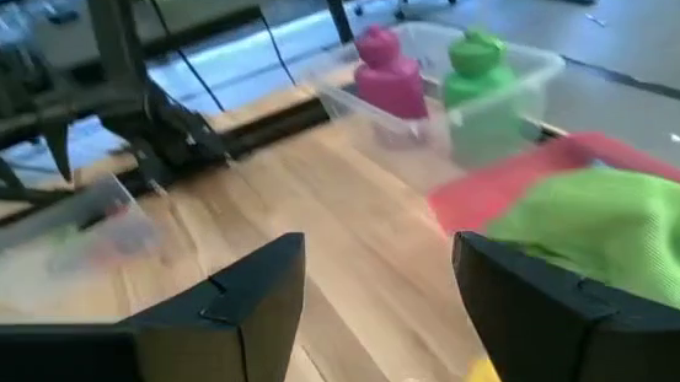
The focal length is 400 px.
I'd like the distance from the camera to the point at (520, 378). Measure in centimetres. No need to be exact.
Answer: Approx. 8 centimetres.
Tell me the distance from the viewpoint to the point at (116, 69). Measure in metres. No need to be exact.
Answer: Approx. 0.40 metres.
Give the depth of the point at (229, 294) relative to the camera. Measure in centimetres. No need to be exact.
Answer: Approx. 7 centimetres.
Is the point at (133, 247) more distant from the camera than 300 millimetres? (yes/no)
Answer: Yes.
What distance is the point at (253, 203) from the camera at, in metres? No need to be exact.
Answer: Approx. 0.55 metres.
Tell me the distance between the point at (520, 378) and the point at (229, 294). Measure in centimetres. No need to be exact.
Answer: Approx. 6 centimetres.
